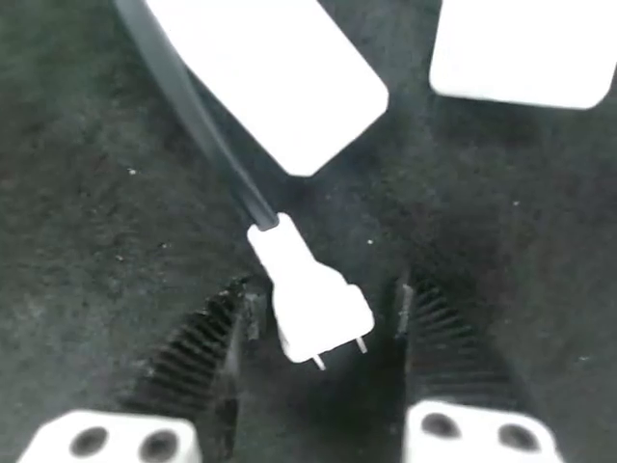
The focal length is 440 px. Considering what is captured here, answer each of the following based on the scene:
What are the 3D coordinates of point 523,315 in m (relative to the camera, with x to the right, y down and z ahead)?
(0.065, 0.027, 0.130)

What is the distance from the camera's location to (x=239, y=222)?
0.358 feet

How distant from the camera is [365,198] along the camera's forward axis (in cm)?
11.1

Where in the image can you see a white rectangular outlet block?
(271, 77)

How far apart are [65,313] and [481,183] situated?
0.112 meters

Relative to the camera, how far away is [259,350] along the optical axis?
0.124 m

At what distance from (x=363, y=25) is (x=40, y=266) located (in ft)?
0.308

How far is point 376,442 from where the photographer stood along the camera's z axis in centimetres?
14.3

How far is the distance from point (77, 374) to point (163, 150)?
67 millimetres

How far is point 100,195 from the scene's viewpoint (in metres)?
0.102

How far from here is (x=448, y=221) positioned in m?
0.117

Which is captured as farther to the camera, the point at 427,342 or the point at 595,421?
the point at 595,421

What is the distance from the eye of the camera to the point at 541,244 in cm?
12.3

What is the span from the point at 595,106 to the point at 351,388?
0.102m

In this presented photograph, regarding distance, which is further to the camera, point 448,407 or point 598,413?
point 598,413

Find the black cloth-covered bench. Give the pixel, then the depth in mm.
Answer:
(87,193), 101 mm

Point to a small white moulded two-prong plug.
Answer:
[306,298]

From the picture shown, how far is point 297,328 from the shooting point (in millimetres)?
111

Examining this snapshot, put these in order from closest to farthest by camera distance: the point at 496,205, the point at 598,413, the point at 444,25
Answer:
the point at 444,25
the point at 496,205
the point at 598,413

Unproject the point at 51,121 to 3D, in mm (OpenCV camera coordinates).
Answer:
(-54, -22, 95)
